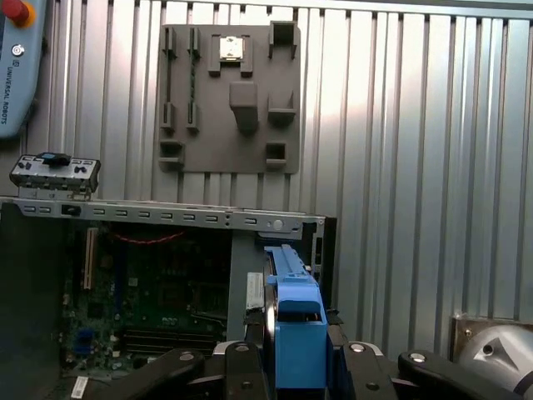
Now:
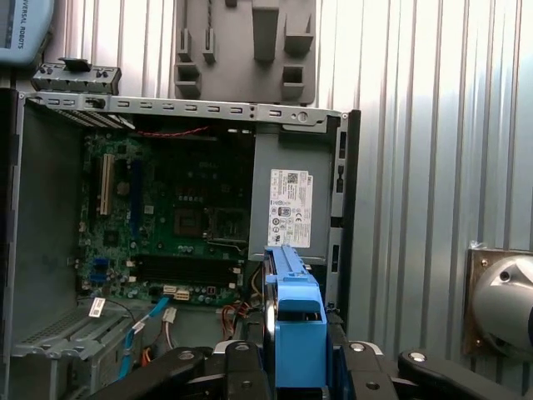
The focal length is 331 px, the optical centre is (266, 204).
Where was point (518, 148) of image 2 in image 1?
[502, 217]
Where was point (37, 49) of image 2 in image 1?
[20, 124]
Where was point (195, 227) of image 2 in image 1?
[179, 300]
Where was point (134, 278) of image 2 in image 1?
[118, 353]
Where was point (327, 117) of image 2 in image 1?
[303, 224]
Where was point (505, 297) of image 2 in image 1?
[485, 373]
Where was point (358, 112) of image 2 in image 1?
[334, 218]
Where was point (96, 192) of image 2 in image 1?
[80, 265]
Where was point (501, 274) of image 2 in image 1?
[485, 347]
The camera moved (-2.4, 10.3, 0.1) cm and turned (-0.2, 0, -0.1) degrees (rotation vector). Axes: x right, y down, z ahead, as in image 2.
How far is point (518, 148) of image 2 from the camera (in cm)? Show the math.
In image 1: (502, 217)
Lens distortion: small
Without the rotation = (502, 217) rotated by (0.2, 0, 0.1) degrees = (502, 216)
Parallax in y = 216 − 148 = 68 px
Pixels from centre = 216 − 204 = 12 px
Depth = (focal length × move down − pixels from centre × move ahead) / parallax = (331 × 10.3 − 12 × 0.1) / 68 = (3409.3 − 1.2) / 68 = 3408.1 / 68 = 50.1 cm
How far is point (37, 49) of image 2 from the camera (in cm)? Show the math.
In image 1: (20, 124)
Lens distortion: small
Without the rotation = (20, 124) rotated by (0.2, 0, 0.1) degrees = (20, 122)
Parallax in y = 122 − 49 = 73 px
Pixels from centre = 122 − 204 = -82 px
Depth = (focal length × move down − pixels from centre × move ahead) / parallax = (331 × 10.3 − (-82) × 0.1) / 73 = (3409.3 − (-8.2)) / 73 = 3417.5 / 73 = 46.8 cm
